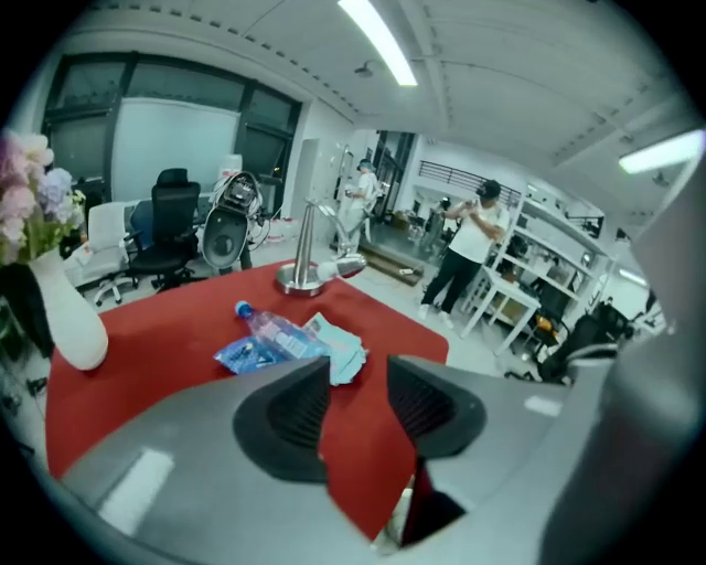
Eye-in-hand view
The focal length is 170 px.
Give an estimate of the distance between the spot at pixel column 252, row 253 and the spot at pixel column 269, row 360. [m]
around 2.39 m
Figure out whether the spot at pixel column 269, row 360 or the spot at pixel column 280, row 300 is nearer the camera.
the spot at pixel column 269, row 360
Estimate the distance between the camera and the spot at pixel column 296, row 184. [m]
around 2.47 m
In this picture, how far from the camera is the spot at pixel column 492, row 201? [m]
around 1.22 m
Find the distance between the spot at pixel column 252, row 253 and the camera. [m]
around 2.15 m
Give an estimate of the distance between the spot at pixel column 296, row 184 and the spot at pixel column 492, row 201. [m]
around 2.71 m
